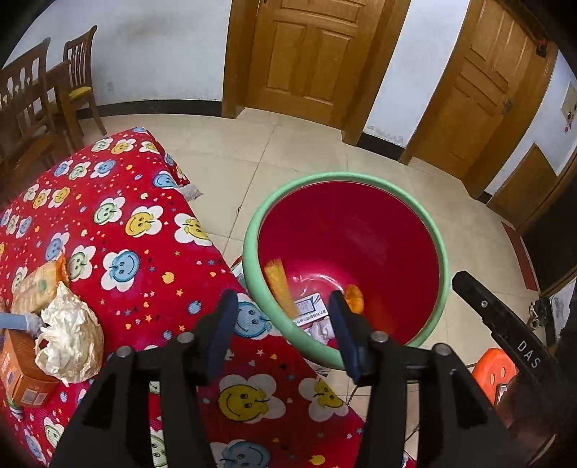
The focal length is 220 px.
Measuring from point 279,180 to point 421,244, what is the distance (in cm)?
89.3

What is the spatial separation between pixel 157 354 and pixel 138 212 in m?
0.151

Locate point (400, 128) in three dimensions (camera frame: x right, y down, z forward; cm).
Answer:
(78.3, -75.6, 124.1)

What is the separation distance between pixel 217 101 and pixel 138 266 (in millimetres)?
1556

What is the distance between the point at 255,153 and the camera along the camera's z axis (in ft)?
3.878

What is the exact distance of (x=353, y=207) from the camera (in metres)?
0.320

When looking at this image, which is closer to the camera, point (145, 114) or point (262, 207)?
point (262, 207)

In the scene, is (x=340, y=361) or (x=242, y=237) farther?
(x=242, y=237)

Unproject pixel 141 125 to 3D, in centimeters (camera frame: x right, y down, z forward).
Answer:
(-107.8, -84.7, 123.7)

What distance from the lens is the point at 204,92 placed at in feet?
4.061

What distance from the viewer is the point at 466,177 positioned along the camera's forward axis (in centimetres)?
152.5

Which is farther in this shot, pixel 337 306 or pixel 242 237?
pixel 242 237

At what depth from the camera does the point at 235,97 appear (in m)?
1.268

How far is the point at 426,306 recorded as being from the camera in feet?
0.719

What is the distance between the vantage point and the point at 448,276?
21.1 cm

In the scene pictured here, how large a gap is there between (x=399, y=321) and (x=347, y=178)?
0.214m

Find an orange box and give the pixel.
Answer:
[20, 371]

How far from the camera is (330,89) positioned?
1.309 m
